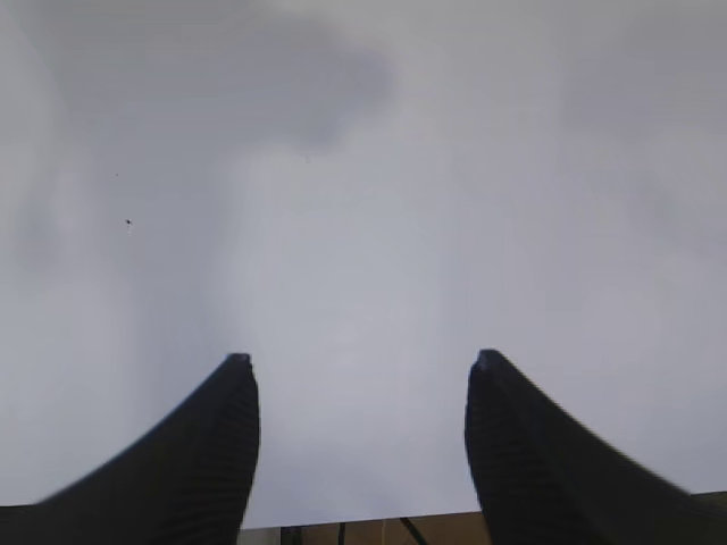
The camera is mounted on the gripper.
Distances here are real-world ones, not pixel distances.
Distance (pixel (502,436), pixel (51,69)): 11.3 inches
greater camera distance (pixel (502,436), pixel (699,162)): Pixel (699,162)
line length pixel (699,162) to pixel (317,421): 10.4 inches
